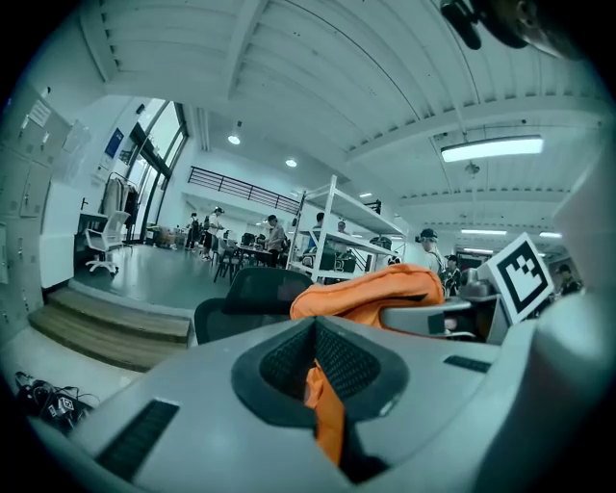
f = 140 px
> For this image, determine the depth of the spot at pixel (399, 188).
That's 2.68 meters.
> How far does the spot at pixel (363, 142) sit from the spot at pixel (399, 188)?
The distance is about 1.45 meters.
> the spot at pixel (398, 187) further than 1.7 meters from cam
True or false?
true
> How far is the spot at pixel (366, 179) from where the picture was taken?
It's roughly 2.46 meters from the lens.
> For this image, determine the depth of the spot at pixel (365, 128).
The spot at pixel (365, 128) sits about 1.52 meters away.
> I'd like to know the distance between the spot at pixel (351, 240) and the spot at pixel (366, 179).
~1.55 meters
